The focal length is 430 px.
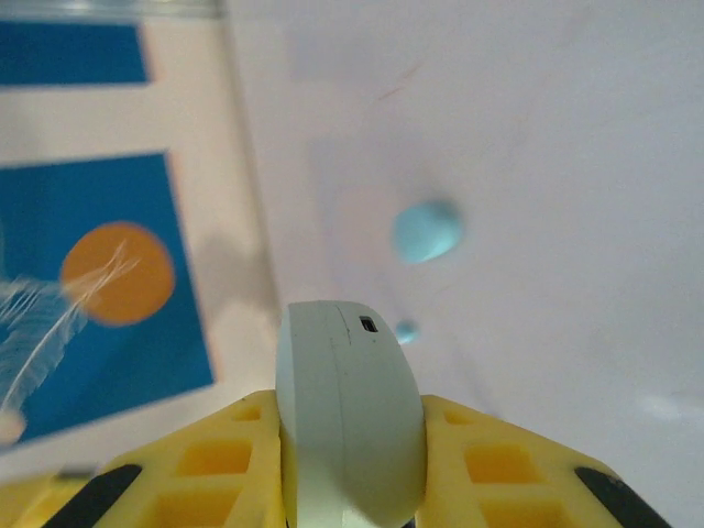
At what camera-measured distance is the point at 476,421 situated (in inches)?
3.05

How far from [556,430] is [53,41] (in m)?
0.813

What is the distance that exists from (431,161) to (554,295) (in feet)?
0.433

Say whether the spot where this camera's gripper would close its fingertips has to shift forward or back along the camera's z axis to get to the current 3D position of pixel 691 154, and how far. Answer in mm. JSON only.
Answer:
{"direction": "forward", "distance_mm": 80}

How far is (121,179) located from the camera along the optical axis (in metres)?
0.691

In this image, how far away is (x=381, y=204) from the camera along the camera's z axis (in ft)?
1.292

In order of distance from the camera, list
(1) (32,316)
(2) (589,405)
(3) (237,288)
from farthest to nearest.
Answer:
(3) (237,288), (1) (32,316), (2) (589,405)

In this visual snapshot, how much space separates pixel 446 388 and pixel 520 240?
15.8cm

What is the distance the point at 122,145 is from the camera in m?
0.690

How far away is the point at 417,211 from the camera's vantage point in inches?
12.09

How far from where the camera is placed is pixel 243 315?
78.9 cm

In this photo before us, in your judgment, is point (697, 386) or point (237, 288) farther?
point (237, 288)

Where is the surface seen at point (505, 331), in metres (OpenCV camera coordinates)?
(0.105, 0.046, 0.288)

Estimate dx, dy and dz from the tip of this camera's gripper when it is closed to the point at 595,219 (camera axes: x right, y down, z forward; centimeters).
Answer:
(12.3, -5.6, 12.2)

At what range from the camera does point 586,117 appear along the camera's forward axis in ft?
0.686

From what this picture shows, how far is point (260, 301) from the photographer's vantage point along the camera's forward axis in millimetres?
803

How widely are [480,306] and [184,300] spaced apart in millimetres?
577

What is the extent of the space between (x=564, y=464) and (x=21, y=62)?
82.6 centimetres

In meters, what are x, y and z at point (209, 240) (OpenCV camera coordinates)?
(-0.244, -0.039, 0.757)

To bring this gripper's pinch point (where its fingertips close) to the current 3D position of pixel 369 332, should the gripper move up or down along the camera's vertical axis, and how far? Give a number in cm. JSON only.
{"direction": "up", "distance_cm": 2.0}

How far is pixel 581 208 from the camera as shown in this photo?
0.727ft

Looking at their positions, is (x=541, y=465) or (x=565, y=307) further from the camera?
(x=565, y=307)

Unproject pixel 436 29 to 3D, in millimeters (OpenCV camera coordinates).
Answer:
(59, -157, 287)

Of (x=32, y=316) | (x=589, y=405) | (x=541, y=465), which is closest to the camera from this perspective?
(x=541, y=465)

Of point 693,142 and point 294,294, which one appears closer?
point 693,142

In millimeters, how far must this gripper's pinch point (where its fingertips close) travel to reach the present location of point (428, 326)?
281

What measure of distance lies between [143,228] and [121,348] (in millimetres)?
199
